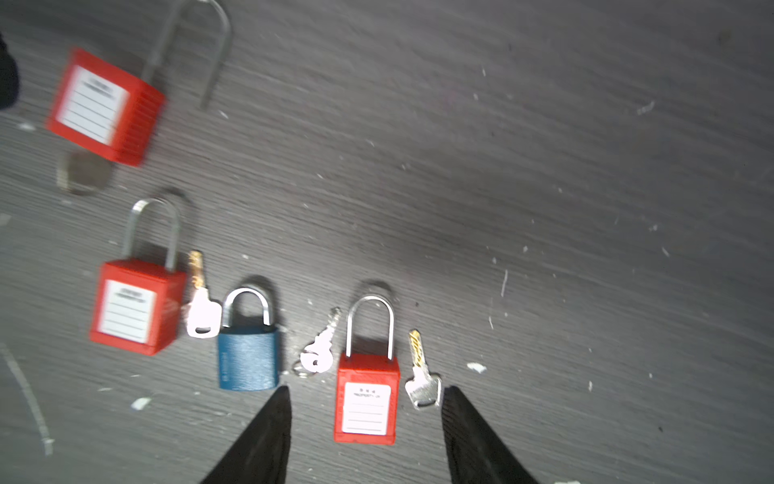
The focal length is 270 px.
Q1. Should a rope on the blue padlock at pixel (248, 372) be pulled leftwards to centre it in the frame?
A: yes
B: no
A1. B

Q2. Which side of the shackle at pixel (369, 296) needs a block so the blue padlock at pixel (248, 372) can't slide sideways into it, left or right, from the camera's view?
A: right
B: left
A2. B

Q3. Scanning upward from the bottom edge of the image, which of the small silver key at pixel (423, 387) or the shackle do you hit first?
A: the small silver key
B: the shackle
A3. A

